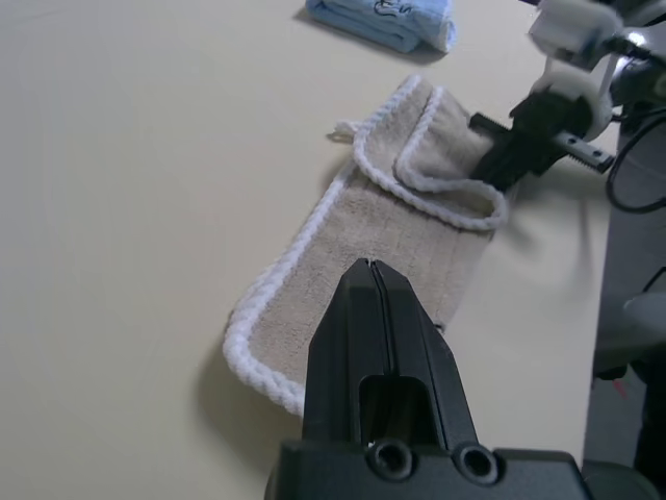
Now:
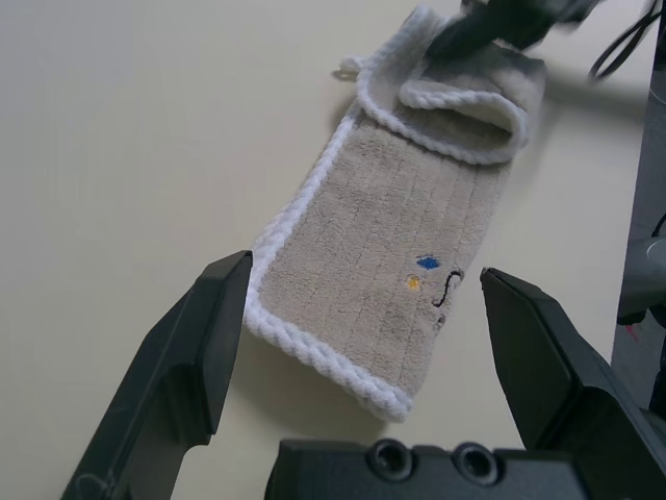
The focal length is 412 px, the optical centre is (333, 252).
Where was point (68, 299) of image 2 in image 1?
[60, 343]
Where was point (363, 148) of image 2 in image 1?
[353, 206]
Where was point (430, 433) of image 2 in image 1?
hidden
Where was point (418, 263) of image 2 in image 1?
hidden
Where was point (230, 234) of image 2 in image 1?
[223, 284]
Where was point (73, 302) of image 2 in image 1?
[65, 346]
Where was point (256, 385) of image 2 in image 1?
[242, 434]
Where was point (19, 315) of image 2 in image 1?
[10, 358]
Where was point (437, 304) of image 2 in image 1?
hidden
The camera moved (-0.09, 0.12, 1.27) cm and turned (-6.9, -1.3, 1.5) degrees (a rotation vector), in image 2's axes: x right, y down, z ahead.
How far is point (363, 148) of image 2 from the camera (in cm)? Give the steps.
Match in image 1: (353, 206)
Lens distortion: small
Corrected for the turn = (353, 206) rotated by (6.9, 1.3, -1.5) degrees = (361, 154)
Parallax in y = 154 − 148 = 6 px, too small to triangulate
Estimated depth ≈ 27.9 cm
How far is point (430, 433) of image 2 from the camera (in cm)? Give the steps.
Match in image 1: hidden, so can't triangulate
Estimated depth ≈ 20.1 cm
